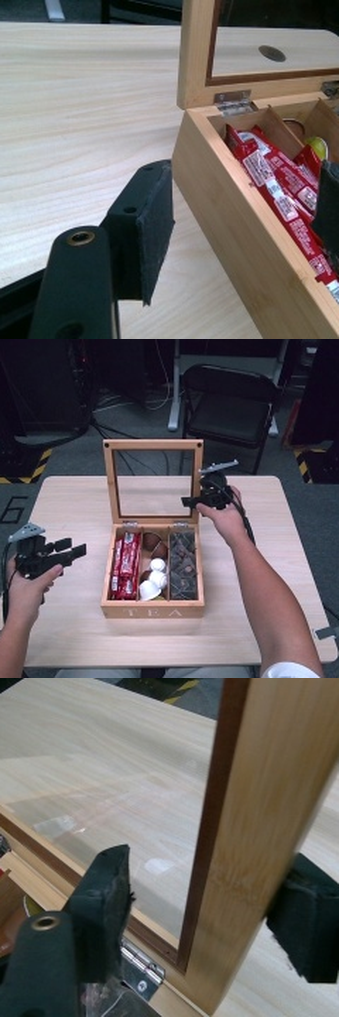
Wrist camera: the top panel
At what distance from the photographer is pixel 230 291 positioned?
226 mm

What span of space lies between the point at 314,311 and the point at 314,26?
0.797 feet

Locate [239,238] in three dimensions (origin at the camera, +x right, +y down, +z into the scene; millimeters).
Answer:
(48, 47, 207)

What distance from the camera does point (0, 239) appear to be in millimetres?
229

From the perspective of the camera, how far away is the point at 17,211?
244mm

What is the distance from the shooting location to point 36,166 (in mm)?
272

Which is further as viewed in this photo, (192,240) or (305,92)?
(305,92)

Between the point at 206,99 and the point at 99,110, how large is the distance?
5.13 inches

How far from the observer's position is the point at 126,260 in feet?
0.255

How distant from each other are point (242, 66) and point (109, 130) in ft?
0.463

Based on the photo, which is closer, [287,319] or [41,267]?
[287,319]

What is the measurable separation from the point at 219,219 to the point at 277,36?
0.531ft

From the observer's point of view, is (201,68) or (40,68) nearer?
(201,68)

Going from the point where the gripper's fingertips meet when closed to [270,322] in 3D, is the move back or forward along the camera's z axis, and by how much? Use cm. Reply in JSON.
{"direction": "forward", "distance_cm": 8.5}

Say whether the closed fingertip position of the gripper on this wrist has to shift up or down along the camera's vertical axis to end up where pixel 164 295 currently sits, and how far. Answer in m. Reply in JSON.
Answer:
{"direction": "down", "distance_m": 0.081}

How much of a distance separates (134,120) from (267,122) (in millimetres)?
138

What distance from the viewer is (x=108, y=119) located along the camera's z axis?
0.322 m

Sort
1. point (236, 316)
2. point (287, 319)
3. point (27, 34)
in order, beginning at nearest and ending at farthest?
point (287, 319) → point (236, 316) → point (27, 34)

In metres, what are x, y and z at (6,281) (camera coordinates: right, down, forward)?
(-0.101, 0.071, 0.212)

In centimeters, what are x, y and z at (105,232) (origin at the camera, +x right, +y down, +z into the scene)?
(-1.4, 1.4, 7.2)

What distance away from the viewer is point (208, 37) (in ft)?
0.715

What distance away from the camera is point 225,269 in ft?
0.769

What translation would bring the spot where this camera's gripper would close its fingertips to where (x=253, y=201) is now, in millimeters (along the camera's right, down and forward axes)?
(25, 13, 79)

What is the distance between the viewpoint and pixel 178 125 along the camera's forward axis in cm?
33.6

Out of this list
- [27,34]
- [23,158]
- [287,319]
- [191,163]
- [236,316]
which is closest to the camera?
[287,319]

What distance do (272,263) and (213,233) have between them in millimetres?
64

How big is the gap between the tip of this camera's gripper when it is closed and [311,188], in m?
0.119
